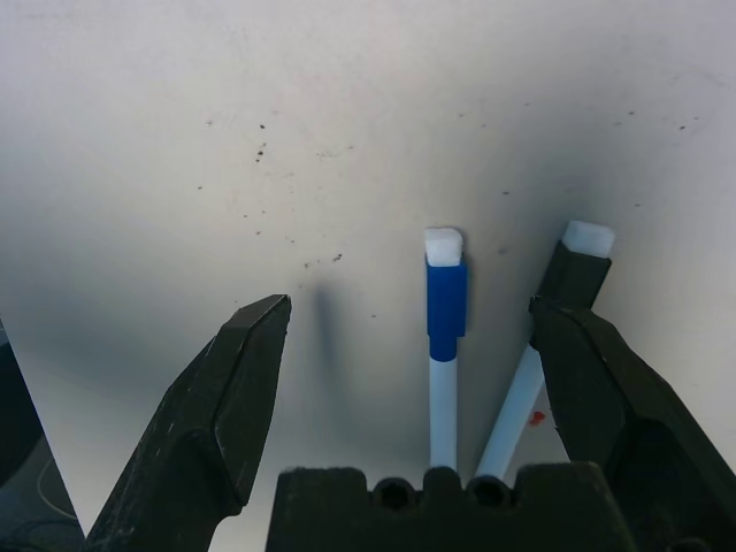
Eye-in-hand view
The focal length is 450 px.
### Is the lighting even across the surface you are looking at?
No, the surface is brighter in some areas and has soft, blurry shadows in others.

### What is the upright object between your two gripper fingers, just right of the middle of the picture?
A white marker with a blue cap

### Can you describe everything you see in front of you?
Two slim white markers, one with a blue cap and one with a black cap, lie on a pale surface scattered with dark specks and a small red mark. My black gripper fingers reach in from the lower left and lower right, with the right one over the black-capped marker. A dark area with a thin pale cord shows past the surface's edge at the lower left.

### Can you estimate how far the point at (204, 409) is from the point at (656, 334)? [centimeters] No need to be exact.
That's roughly 14 centimetres.

